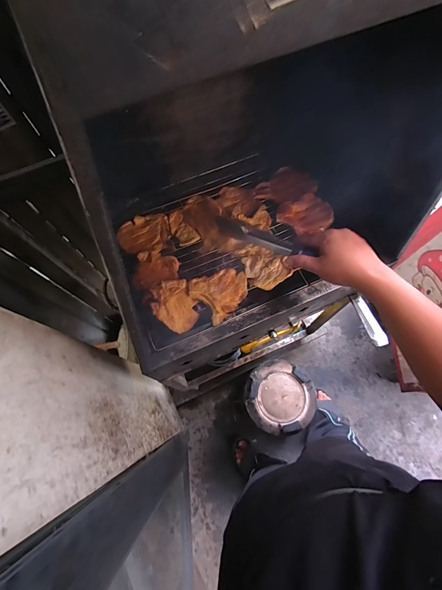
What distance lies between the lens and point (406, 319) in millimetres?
402

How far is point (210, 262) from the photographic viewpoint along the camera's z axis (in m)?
0.79

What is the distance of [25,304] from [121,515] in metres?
0.51

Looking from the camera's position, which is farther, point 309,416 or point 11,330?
point 309,416

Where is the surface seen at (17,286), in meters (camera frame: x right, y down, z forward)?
(-0.469, -0.019, 0.700)

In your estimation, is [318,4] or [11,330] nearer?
[318,4]

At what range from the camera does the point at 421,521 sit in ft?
0.86

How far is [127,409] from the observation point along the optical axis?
2.138 ft

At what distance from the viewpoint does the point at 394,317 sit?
0.41 metres

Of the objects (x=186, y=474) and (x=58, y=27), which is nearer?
(x=58, y=27)

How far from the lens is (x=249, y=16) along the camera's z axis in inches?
6.30

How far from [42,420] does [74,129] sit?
31.3 centimetres

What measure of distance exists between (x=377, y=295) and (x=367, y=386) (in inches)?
50.70

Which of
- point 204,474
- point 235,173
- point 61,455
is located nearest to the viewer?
point 61,455

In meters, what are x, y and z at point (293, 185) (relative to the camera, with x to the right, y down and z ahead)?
(0.181, -0.272, 0.759)

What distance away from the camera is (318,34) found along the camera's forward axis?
183mm

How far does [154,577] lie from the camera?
3.616ft

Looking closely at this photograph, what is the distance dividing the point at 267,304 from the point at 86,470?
0.43m

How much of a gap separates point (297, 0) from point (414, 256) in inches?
47.12

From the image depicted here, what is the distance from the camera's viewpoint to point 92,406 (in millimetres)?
489

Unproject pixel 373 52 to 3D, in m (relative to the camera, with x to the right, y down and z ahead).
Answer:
(0.231, -0.368, 0.462)

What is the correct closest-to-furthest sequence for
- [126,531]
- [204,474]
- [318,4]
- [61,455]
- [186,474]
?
[318,4], [61,455], [126,531], [186,474], [204,474]

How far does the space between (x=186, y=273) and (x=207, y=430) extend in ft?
2.87
